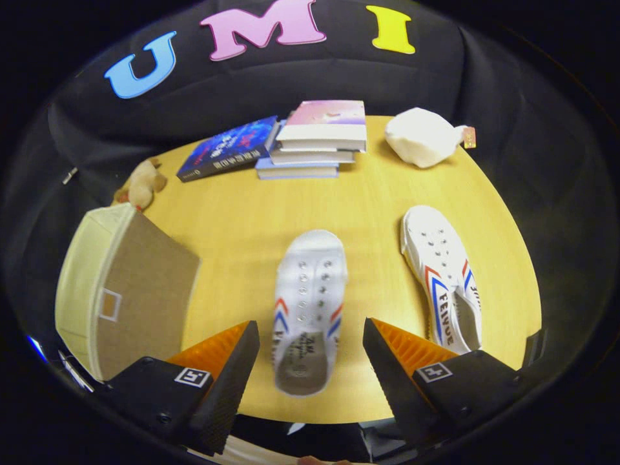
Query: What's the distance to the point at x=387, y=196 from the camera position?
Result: 359 millimetres
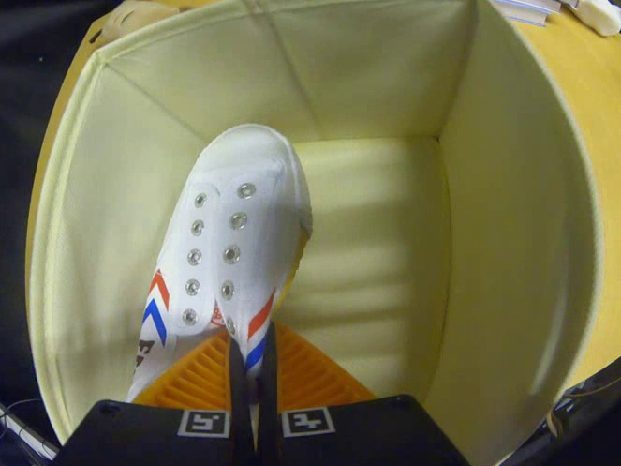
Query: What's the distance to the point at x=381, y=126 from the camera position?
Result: 219 millimetres
